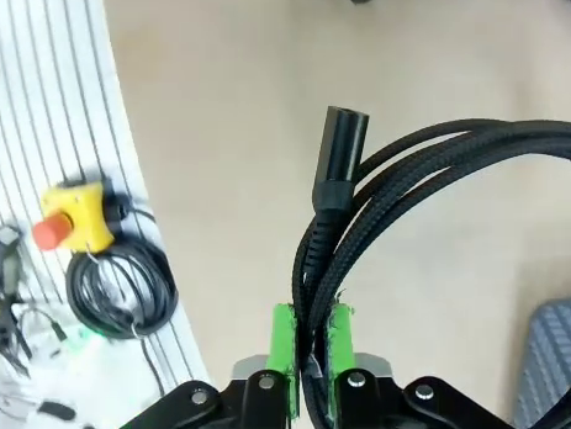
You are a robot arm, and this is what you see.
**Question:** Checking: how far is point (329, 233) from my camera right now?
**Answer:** It's roughly 0.133 meters from the lens.

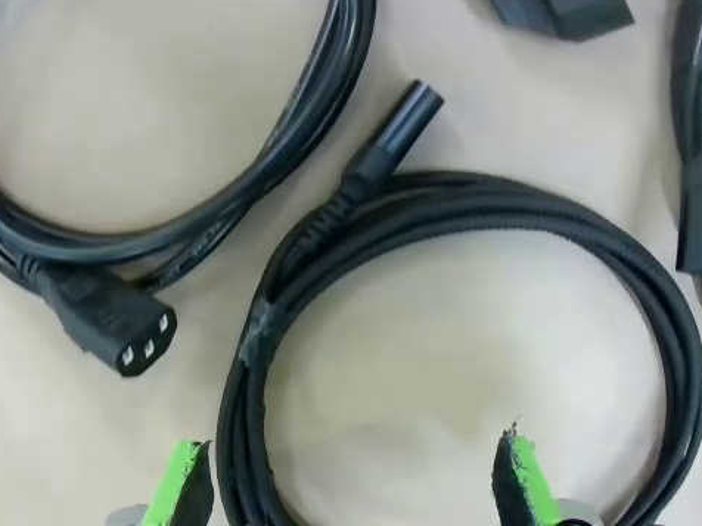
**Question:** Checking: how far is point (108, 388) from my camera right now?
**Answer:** It's roughly 0.172 meters from the lens.

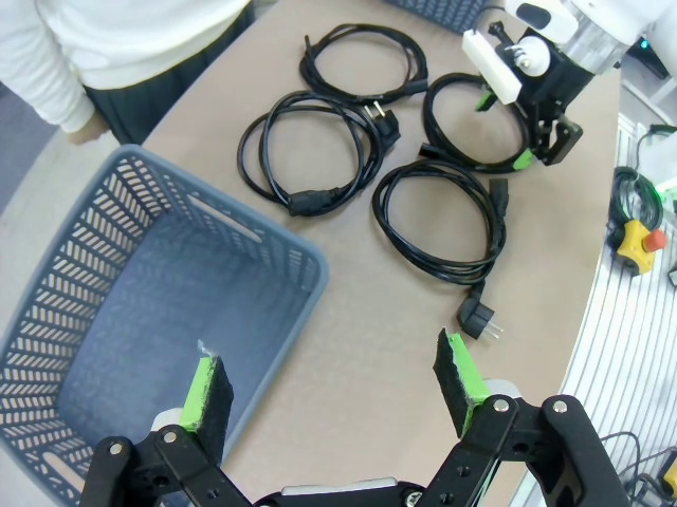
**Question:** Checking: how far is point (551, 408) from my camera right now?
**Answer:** It's roughly 0.091 meters from the lens.

